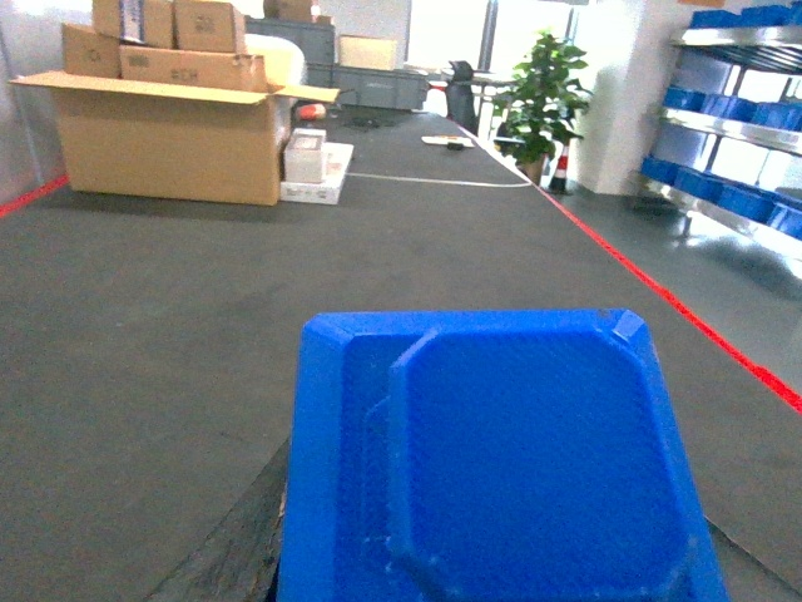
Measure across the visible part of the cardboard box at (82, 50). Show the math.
Real span ≈ 11.8 cm
Edges: (63, 50), (118, 50)
Span in the image = 118 - 63 = 55 px
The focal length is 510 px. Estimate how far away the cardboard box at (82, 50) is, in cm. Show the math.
Distance = focal length × real span / span in the image = 510 × 11.8 / 55 = 109.4 cm
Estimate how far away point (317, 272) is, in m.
0.909
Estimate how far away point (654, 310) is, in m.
0.907
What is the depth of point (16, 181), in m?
1.110
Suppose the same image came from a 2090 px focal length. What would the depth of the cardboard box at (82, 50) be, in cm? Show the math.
Distance = focal length × real span / span in the image = 2090 × 11.8 / 55 = 448.4 cm
